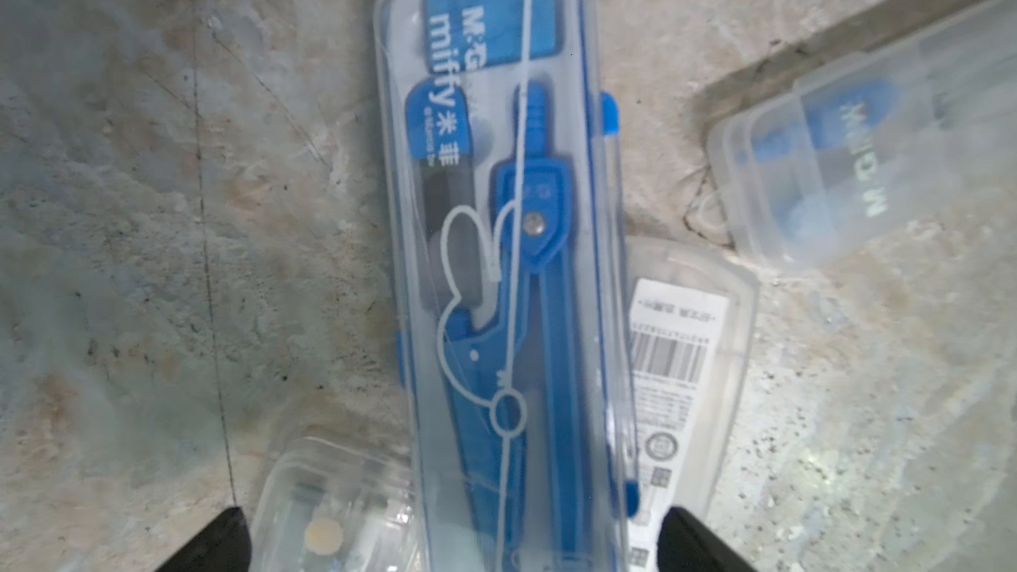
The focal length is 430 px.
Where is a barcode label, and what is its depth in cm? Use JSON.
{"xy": [677, 365], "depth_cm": 11.0}
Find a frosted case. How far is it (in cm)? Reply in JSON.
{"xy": [883, 153], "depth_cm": 10.6}
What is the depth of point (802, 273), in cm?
12.7
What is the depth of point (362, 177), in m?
0.12
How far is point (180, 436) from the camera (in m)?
0.13
